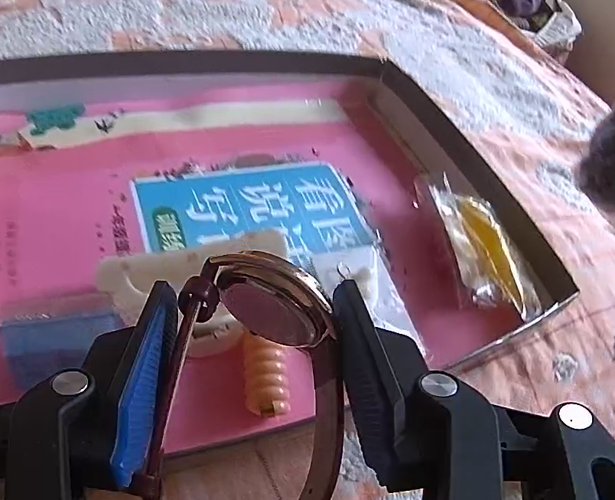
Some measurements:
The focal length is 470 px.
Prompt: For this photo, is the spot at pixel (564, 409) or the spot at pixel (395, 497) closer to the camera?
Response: The spot at pixel (564, 409)

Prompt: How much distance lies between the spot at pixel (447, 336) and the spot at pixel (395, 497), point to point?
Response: 3.4 inches

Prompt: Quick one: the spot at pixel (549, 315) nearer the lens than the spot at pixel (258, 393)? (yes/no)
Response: No

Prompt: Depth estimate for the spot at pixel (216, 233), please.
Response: 9.0 inches

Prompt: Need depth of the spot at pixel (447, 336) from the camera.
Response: 9.2 inches

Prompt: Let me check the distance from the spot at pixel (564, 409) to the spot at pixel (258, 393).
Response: 4.8 inches

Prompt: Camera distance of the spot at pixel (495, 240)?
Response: 9.4 inches

